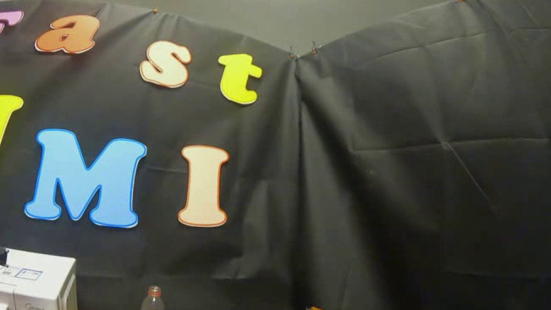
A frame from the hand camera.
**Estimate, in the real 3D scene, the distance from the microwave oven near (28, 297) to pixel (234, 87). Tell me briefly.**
Roughly 101.4 centimeters.

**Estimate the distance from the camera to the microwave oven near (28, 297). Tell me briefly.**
Looks like 23.1 centimeters.

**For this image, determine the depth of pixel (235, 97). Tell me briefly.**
Roughly 104.5 centimeters from the viewpoint.

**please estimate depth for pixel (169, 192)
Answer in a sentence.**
The camera is 79.1 centimeters from pixel (169, 192).

